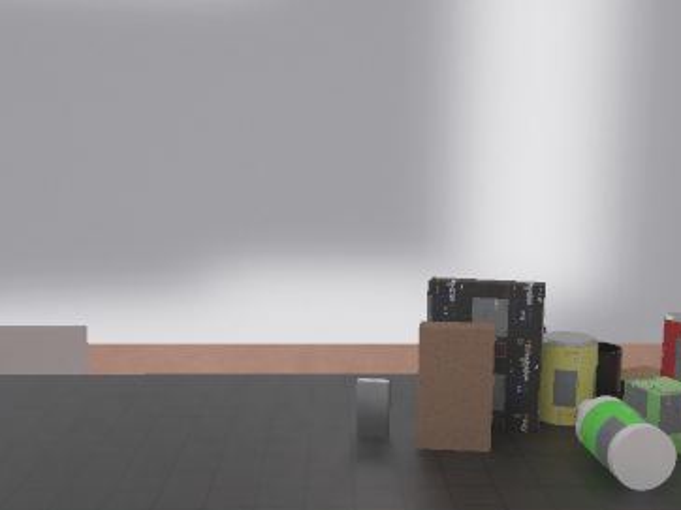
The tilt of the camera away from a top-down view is 83 deg.
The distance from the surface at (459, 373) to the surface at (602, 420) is 0.164 m.
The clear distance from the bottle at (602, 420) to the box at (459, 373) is 0.096 m.
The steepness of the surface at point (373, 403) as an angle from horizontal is 90 deg.
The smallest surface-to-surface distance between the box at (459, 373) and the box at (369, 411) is 0.035 m.
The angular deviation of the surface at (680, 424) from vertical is 0 deg.
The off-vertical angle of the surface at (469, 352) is 0 deg.
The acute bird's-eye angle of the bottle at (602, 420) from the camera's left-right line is 86 deg.
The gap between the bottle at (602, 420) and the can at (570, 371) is 0.036 m.
